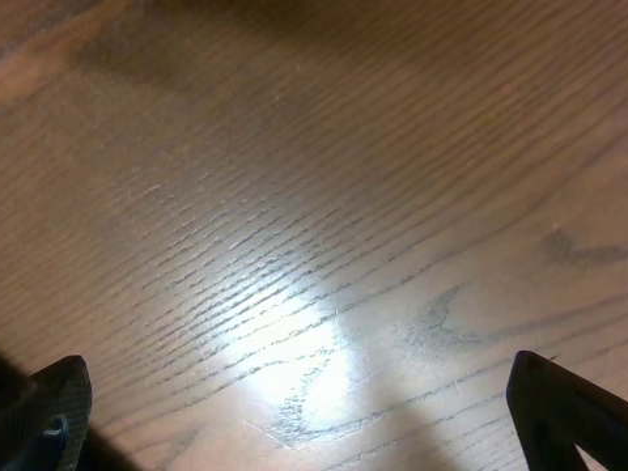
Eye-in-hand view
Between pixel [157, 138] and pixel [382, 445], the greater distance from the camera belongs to pixel [382, 445].
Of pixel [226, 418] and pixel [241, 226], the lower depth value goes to pixel [241, 226].
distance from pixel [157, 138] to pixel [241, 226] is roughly 2.1 inches
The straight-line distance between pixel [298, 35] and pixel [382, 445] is 8.7 inches.
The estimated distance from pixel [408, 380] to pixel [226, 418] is 4.0 inches.
